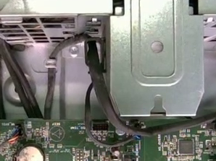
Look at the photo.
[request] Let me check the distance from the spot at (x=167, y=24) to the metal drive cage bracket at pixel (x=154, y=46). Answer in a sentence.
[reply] A string stretched from the spot at (x=167, y=24) to the metal drive cage bracket at pixel (x=154, y=46) would measure 0.013 metres.
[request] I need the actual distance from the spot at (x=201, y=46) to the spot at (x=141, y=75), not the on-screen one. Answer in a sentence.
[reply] As the crow flies, the spot at (x=201, y=46) to the spot at (x=141, y=75) is 0.034 metres.
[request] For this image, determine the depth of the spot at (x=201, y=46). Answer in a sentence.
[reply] The spot at (x=201, y=46) has a depth from the camera of 0.154 metres.
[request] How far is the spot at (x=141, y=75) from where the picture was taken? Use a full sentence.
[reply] The distance from the camera to the spot at (x=141, y=75) comes out to 0.150 metres.
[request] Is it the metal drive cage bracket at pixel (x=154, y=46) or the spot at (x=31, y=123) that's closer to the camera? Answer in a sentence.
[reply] Depth-wise, of the metal drive cage bracket at pixel (x=154, y=46) and the spot at (x=31, y=123), the nearer is the metal drive cage bracket at pixel (x=154, y=46).
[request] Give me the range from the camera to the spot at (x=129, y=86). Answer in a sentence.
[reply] The photo places the spot at (x=129, y=86) at a depth of 0.149 metres.
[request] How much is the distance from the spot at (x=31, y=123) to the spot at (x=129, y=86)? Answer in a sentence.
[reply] The segment joining the spot at (x=31, y=123) and the spot at (x=129, y=86) has a length of 0.107 metres.
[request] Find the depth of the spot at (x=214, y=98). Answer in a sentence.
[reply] From the lens, the spot at (x=214, y=98) is about 0.252 metres away.
